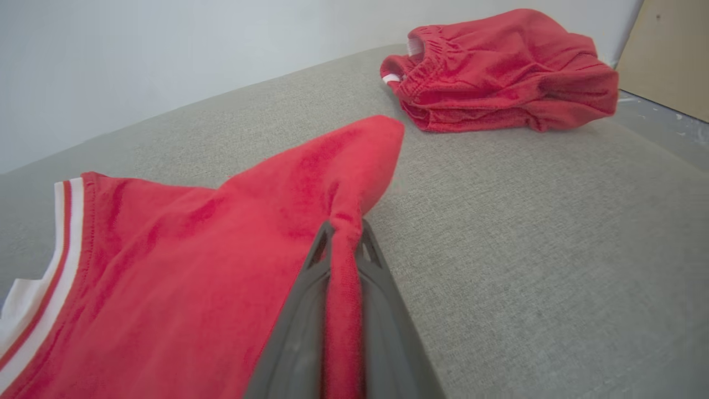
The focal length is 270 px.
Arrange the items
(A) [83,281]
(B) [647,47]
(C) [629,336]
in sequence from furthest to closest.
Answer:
(B) [647,47] > (A) [83,281] > (C) [629,336]

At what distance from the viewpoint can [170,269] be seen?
144mm

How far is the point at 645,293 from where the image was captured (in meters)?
0.126

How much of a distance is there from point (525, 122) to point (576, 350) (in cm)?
17.2

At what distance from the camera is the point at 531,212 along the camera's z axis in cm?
16.6

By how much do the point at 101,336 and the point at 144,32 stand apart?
56.3 cm

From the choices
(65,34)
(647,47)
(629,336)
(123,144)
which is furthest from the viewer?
(647,47)

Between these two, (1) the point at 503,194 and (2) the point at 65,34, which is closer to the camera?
(1) the point at 503,194

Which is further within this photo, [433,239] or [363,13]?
[363,13]

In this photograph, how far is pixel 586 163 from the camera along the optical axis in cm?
18.6

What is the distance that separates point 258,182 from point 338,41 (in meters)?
0.525

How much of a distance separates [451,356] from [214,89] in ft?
2.056

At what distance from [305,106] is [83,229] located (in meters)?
0.213

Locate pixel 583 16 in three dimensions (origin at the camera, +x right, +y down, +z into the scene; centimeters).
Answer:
(61.0, -54.5, 69.0)

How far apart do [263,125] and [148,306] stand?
0.638ft

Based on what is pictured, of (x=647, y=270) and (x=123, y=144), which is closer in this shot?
(x=647, y=270)

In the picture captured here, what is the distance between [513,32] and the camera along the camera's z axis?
0.214m

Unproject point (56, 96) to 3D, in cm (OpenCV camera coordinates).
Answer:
(-54.8, -22.6, 46.4)

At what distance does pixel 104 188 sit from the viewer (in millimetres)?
177

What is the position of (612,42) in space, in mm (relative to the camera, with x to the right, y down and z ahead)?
(772, -531, 772)

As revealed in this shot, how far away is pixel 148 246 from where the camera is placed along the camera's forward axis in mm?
156

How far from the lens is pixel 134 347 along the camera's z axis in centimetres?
12.2

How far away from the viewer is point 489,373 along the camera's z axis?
4.57 inches
